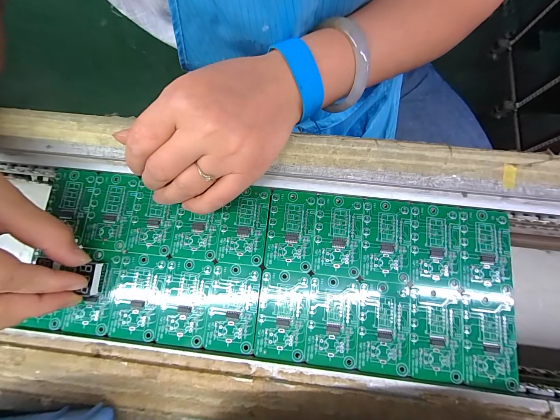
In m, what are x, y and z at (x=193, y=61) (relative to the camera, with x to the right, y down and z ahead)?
(-0.088, -0.151, 0.241)

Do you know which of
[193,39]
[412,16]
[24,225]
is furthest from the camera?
[193,39]

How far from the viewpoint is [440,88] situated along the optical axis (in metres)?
0.404

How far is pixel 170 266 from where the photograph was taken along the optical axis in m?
0.184

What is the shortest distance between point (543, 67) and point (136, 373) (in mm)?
1274

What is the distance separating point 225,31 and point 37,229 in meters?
0.207

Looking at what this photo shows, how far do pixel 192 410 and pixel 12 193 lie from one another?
0.181m

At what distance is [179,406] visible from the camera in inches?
6.18

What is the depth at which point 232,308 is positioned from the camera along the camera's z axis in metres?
0.176

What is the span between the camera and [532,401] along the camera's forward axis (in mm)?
155

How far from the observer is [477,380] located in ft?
0.529

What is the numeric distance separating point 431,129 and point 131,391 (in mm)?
515

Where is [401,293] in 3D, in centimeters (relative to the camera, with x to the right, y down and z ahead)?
(8.9, 6.1, 17.3)

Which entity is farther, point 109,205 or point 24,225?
point 109,205

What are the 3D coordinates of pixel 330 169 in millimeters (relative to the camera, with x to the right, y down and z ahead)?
(38, -31, 182)

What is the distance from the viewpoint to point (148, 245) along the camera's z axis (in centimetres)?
18.8

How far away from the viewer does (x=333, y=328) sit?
17.1 cm

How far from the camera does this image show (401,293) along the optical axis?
17.3 centimetres

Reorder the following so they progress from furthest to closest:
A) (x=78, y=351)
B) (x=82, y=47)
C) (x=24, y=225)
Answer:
(x=82, y=47), (x=78, y=351), (x=24, y=225)

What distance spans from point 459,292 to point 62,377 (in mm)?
286

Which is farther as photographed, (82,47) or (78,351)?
(82,47)

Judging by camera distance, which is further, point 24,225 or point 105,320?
point 105,320

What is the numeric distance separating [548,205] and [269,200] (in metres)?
0.202
